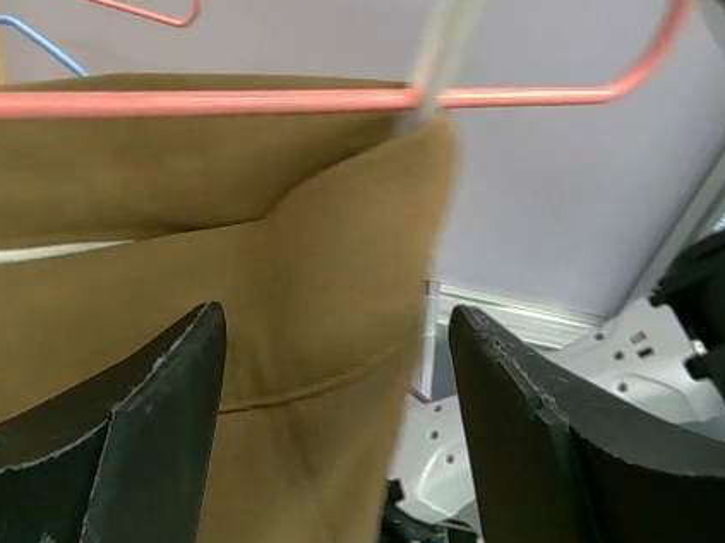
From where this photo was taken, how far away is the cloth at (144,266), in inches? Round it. Roughly 6 inches.
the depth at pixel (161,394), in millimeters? Roughly 101 millimeters.
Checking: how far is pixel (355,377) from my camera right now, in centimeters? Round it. Roughly 15 centimeters.
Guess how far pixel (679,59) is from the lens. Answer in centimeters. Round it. Roughly 53 centimeters.
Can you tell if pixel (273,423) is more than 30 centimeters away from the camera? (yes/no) No.
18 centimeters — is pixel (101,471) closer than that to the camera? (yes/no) Yes.
